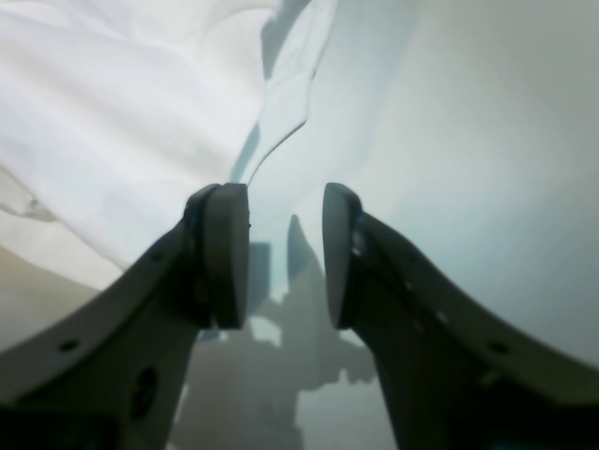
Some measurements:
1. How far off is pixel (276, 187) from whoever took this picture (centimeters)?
Pixel (276, 187) sits about 18.3 centimeters away.
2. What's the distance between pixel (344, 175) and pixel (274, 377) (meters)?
0.121 meters
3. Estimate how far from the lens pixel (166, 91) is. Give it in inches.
I'd estimate 5.8 inches.
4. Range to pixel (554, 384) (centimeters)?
Close to 4.4 centimeters.
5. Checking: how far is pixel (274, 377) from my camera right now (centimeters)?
19.6 centimeters, roughly.
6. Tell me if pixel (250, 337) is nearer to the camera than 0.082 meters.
No.
